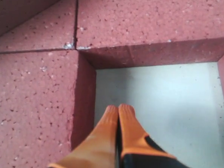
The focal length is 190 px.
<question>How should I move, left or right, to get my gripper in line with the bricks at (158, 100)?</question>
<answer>Right</answer>
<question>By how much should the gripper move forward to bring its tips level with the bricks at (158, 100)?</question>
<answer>Approximately 3.7 cm</answer>
